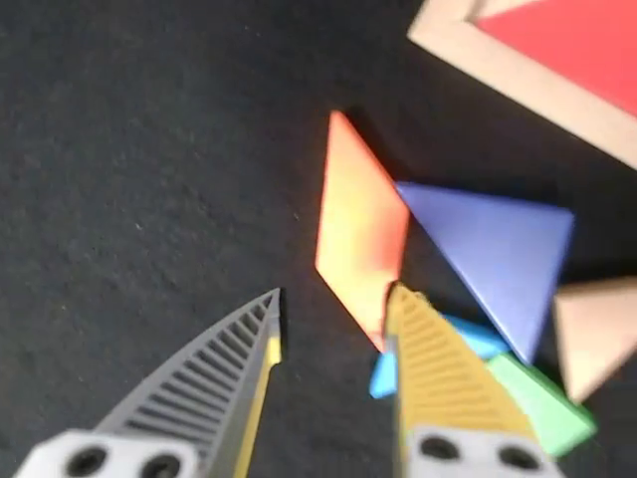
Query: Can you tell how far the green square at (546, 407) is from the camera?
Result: about 13.7 centimetres
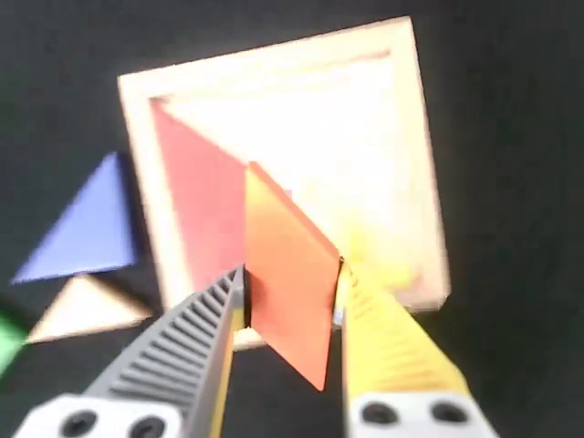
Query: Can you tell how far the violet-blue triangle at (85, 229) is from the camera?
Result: about 16.9 centimetres
